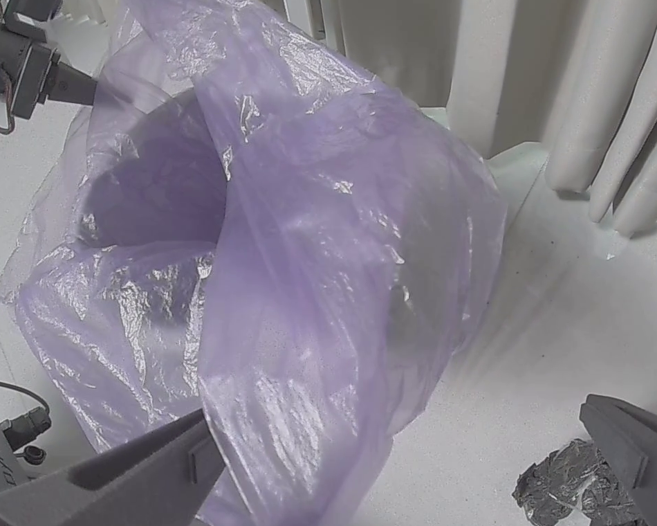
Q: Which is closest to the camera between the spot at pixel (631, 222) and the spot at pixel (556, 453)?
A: The spot at pixel (556, 453), I think.
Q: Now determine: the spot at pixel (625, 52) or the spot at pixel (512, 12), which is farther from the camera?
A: The spot at pixel (512, 12), by depth.
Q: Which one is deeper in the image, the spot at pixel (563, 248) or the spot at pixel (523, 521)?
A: the spot at pixel (563, 248)
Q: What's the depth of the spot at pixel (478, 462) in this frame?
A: 29.7 cm, roughly.
